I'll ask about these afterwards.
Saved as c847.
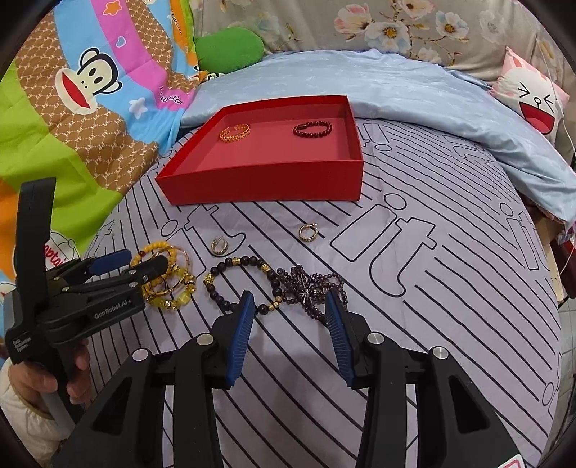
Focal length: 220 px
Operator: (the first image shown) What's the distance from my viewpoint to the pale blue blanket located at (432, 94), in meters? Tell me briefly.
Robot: About 0.381m from the camera.
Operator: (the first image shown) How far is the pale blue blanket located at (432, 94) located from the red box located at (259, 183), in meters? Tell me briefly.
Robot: Just about 0.525m.
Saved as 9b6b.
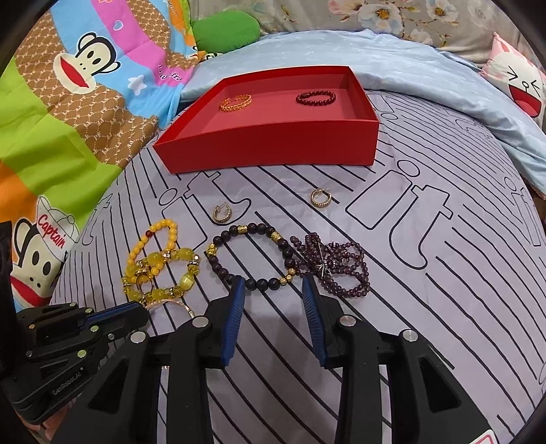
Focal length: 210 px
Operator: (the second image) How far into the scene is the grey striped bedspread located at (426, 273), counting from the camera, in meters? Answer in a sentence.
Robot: Its depth is about 0.121m.
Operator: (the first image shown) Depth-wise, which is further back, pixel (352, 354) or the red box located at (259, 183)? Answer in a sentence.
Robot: The red box located at (259, 183), it's more distant.
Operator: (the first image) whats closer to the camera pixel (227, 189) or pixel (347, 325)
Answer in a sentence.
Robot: The closer one is pixel (347, 325).
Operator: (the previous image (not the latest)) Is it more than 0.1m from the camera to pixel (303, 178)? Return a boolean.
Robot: true
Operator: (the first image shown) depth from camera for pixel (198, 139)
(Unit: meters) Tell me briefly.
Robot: About 0.312m.
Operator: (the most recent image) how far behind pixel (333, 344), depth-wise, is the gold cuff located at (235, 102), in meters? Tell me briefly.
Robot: About 0.272m further away.
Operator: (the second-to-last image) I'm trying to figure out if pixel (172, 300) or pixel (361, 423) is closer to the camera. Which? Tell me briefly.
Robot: Pixel (361, 423).
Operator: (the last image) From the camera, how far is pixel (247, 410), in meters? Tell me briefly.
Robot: Close to 0.097m.
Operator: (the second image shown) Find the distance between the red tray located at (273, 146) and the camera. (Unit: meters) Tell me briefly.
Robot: Maybe 0.188m.
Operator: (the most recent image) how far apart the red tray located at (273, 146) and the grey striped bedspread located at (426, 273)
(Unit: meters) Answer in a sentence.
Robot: It comes to 0.169m.
